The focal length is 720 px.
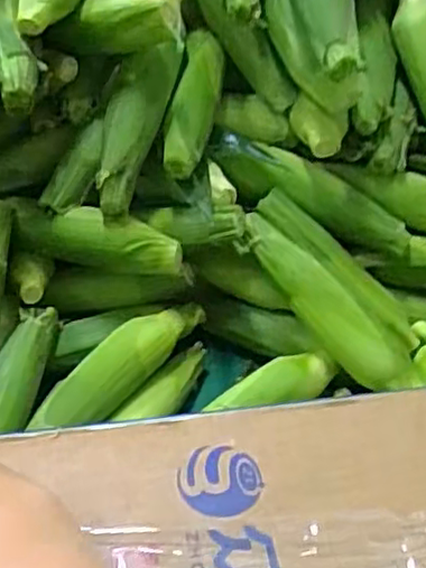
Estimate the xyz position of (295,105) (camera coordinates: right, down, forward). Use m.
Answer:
(0.085, -0.186, 0.791)

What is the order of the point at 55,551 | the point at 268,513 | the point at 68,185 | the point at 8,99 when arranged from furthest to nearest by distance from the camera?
the point at 68,185 → the point at 8,99 → the point at 268,513 → the point at 55,551

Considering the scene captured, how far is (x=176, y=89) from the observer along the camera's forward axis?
2.463ft

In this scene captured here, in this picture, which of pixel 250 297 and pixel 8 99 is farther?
pixel 250 297

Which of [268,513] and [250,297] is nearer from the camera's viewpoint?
[268,513]

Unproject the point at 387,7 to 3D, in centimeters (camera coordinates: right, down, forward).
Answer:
(18.1, -29.0, 80.8)

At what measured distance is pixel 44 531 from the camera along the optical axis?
9.07 inches

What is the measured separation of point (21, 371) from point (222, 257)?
0.23 m

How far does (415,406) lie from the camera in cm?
39.5

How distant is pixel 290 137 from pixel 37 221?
0.969 feet

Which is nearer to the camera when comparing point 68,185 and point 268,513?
point 268,513

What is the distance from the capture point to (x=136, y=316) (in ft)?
2.41

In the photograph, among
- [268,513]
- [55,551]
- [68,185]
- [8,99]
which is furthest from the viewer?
[68,185]

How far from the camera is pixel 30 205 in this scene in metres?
0.73

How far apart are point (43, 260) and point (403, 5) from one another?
18.08 inches

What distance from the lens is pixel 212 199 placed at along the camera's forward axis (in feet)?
2.38

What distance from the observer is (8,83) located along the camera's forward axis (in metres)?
0.64

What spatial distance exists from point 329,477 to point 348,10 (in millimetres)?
521

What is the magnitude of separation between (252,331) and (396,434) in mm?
393

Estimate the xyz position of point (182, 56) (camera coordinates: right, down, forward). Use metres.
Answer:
(-0.032, -0.224, 0.738)

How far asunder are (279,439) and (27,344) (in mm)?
388

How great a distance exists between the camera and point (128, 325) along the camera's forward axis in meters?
0.71

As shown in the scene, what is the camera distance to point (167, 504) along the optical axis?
1.123 feet
